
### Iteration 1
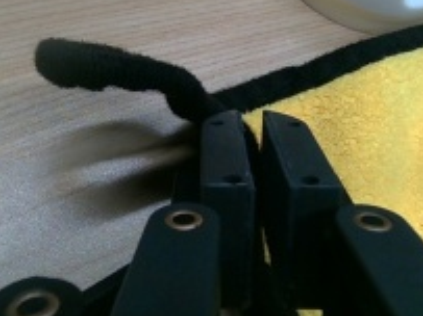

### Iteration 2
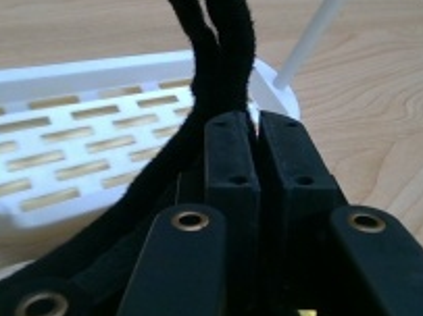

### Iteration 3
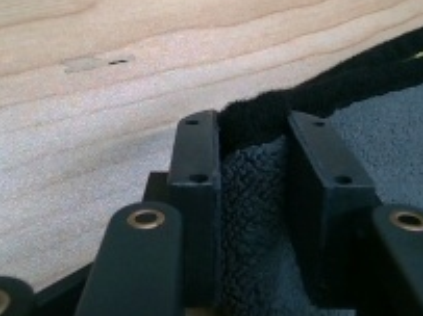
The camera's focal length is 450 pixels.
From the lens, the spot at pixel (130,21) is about 0.13 m away.
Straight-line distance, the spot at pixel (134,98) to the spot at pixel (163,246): 0.06 m.
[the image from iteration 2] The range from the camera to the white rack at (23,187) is 0.17 m.
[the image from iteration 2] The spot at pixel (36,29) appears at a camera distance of 0.23 m.
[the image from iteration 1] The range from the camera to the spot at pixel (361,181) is 0.11 m.
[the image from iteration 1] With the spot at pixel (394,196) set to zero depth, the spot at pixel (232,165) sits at -0.03 m.
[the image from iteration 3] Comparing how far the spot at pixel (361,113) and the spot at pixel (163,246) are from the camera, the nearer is the spot at pixel (163,246).
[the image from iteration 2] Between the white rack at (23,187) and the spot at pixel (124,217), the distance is 0.08 m.
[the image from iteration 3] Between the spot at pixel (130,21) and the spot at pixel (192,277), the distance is 0.08 m.
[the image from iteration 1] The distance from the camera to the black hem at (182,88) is 0.10 m.
